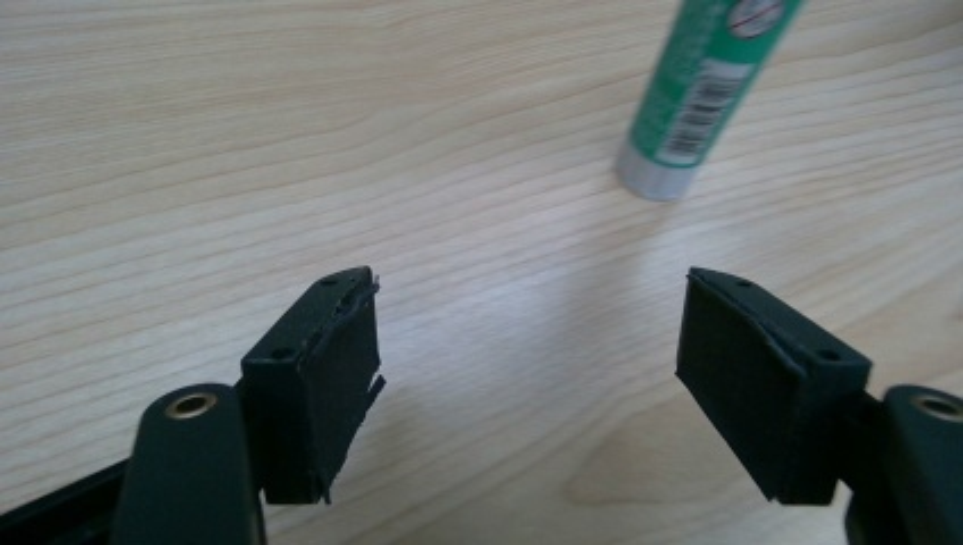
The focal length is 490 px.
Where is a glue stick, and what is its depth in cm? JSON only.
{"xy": [727, 30], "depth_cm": 10.9}
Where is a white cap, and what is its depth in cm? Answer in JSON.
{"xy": [657, 182], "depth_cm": 15.0}
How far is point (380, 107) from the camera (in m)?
0.169
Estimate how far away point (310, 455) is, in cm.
6.9
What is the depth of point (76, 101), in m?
0.160
